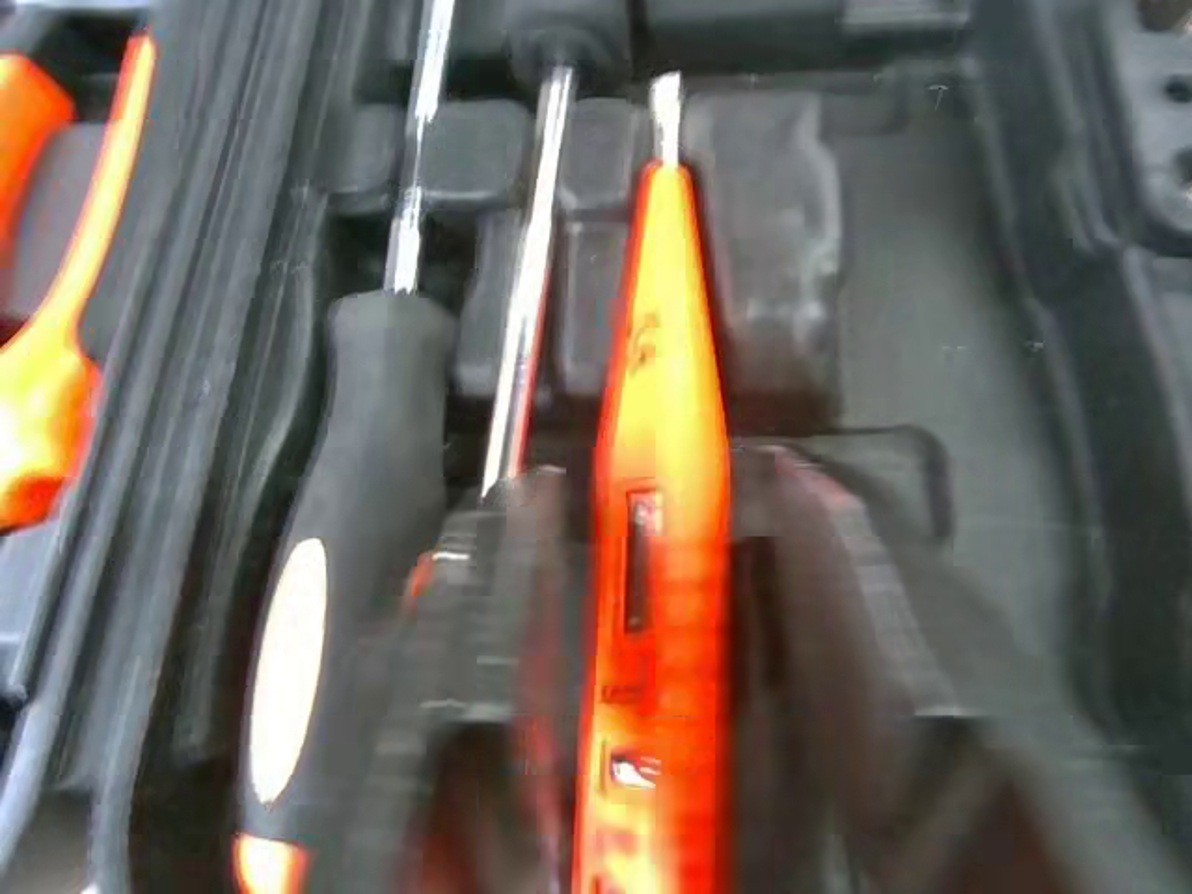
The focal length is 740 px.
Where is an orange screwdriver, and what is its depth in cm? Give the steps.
Pixel: (652, 561)
Endpoints: (593, 521), (729, 524)
Size in the image = √((729 − 593)² + (524 − 521)²) = 136 px
True size ≈ 1.7 cm
Distance from the camera = focal length × true size ÷ size in the image = 740 × 1.7 ÷ 136 = 9.2 cm
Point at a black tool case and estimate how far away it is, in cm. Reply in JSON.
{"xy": [1045, 375], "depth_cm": 11.3}
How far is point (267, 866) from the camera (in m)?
0.08
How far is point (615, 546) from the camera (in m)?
0.09
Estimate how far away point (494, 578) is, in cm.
7.3
